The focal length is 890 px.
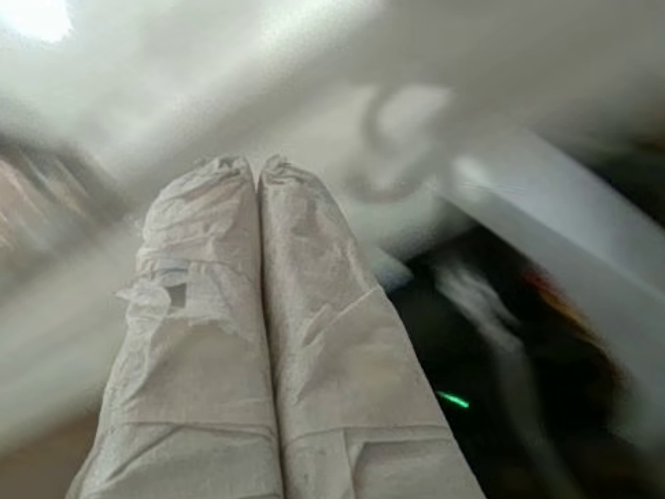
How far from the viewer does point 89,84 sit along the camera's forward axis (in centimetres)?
55.6

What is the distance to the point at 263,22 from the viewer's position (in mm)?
518

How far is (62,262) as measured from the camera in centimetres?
58.3

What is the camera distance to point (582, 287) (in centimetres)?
75.9

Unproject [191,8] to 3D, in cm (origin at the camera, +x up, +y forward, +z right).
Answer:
(14.3, 51.7, -8.5)

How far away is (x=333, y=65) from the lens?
0.533 metres

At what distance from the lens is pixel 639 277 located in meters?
0.745

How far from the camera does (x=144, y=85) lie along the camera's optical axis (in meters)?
0.552

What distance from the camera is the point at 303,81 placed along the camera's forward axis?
1.772 feet

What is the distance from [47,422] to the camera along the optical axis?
1.439ft

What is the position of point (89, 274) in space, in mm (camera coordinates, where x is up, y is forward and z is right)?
(-15, 517, -147)

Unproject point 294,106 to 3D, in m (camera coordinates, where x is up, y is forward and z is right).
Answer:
(0.089, 0.552, -0.026)
